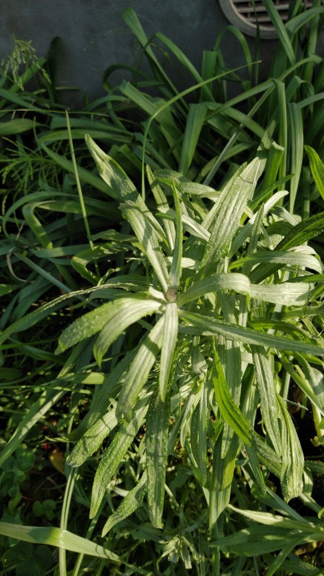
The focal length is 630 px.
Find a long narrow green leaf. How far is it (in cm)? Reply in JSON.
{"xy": [157, 455], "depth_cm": 41.5}
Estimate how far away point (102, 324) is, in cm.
37.3
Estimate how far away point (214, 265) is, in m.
0.434
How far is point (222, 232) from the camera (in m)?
0.427
